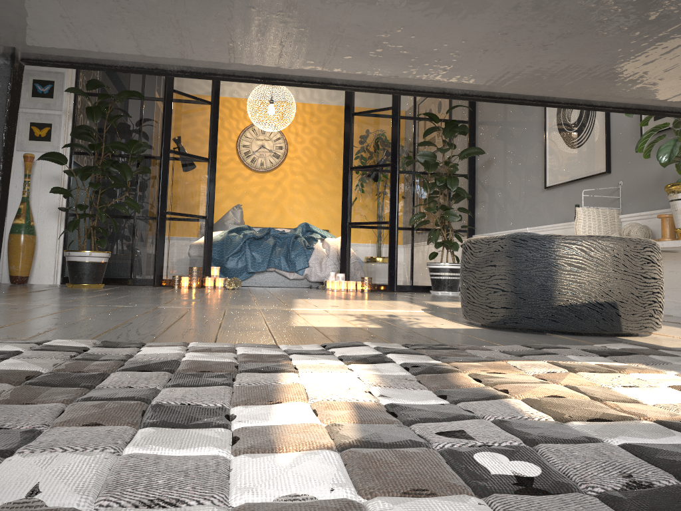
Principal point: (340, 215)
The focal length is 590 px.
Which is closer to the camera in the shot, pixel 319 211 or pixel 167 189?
pixel 167 189

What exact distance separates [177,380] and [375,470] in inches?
18.7

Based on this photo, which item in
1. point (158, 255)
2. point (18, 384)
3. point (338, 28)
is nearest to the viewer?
point (338, 28)

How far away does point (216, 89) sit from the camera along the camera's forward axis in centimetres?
573

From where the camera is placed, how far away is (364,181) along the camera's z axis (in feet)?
19.0

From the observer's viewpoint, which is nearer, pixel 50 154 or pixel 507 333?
pixel 507 333

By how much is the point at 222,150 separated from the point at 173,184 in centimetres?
317

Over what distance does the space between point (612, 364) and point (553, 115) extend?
3.71 m

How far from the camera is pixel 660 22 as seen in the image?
0.60m

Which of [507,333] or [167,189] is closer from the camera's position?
[507,333]

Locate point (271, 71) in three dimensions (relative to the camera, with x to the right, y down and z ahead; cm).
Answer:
(-9, -19, 78)

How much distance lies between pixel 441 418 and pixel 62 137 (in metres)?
5.42

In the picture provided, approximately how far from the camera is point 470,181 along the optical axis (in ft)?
20.1

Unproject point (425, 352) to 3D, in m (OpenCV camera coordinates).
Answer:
(0.19, 0.30, 1.29)

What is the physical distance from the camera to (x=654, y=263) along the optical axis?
2017 mm

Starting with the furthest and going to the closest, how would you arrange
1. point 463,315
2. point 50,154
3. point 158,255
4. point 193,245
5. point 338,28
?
point 193,245, point 158,255, point 50,154, point 463,315, point 338,28

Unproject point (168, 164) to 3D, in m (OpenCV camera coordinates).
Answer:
(-1.53, -0.46, 5.23)

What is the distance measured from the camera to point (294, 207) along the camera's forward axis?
847cm

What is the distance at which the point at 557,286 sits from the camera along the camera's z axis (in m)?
1.94

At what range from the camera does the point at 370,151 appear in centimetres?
577

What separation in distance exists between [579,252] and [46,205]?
478 cm

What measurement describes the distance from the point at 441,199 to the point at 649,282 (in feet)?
13.5

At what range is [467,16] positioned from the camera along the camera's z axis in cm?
60
